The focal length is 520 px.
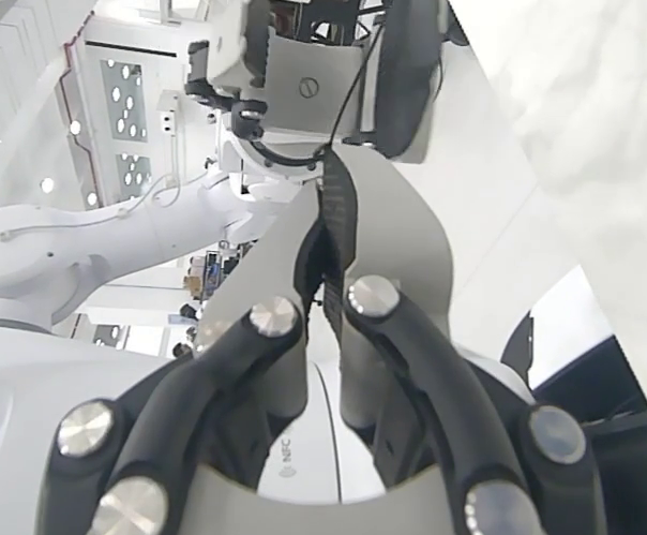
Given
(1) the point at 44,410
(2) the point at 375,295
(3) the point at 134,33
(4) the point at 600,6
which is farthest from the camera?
(3) the point at 134,33

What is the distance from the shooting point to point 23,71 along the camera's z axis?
436.0 cm

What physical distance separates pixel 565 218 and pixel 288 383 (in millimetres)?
255

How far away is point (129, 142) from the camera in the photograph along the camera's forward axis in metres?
5.546

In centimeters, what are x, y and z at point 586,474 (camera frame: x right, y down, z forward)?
(3.7, 2.8, 7.1)

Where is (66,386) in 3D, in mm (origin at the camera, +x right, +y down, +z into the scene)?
(-203, 90, 408)

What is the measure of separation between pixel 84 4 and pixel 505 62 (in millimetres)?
5898

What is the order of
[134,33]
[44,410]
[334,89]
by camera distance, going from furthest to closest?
[134,33] > [44,410] > [334,89]

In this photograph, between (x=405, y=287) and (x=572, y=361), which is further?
(x=572, y=361)

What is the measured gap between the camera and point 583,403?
74.4 centimetres

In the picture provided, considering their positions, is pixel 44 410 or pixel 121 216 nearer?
pixel 44 410

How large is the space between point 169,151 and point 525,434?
19.564 ft

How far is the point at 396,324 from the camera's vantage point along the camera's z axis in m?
0.086

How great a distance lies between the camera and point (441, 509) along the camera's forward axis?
2.61 inches

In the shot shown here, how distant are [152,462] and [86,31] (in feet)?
20.584

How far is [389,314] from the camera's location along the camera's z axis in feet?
0.286

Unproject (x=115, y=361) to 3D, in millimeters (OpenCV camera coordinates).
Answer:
(-179, 77, 443)

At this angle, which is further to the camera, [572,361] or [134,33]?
[134,33]

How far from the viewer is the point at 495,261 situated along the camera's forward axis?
1.688m

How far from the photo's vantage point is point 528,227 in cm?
149.2

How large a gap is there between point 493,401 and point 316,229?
2.03 inches

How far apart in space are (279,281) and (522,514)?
0.056 meters

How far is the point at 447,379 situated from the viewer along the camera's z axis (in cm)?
7.8
